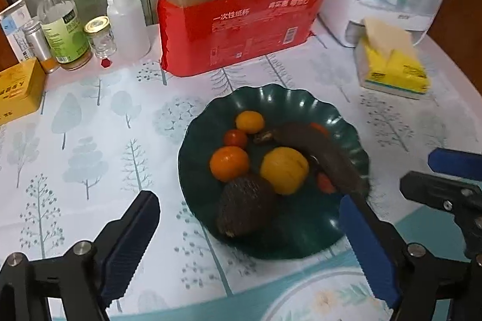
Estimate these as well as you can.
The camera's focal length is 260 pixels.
From the point of view of a person staring straight into this camera, is the blackened banana toward their left or right?
A) right B) left
B
Which way do you tap the dark avocado, right or left in this view, to close the gap between it and the blackened banana?
A) left B) right
B
